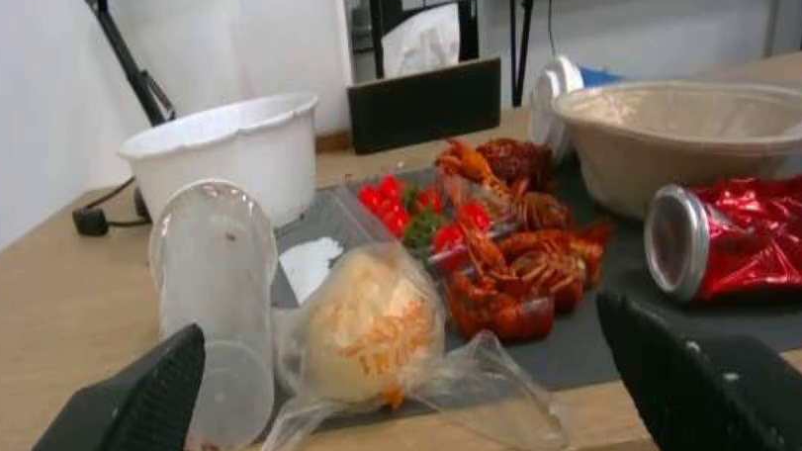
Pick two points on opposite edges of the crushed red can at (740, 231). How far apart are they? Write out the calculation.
Real span ≈ 6.5 cm
Opposite edges: (735, 179), (746, 291)
Span in pixels = √((746 - 735)² + (291 - 179)²) = 113 px
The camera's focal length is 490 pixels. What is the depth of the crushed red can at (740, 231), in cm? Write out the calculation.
Depth = focal length · real span / span in pixels = 490 · 6.5 / 113 = 28.2 cm
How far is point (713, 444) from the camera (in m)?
0.081
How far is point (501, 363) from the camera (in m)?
0.261
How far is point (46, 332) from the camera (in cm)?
42.1
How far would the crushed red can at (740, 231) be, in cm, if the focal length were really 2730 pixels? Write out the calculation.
Depth = focal length · real span / span in pixels = 2730 · 6.5 / 113 = 157.0 cm
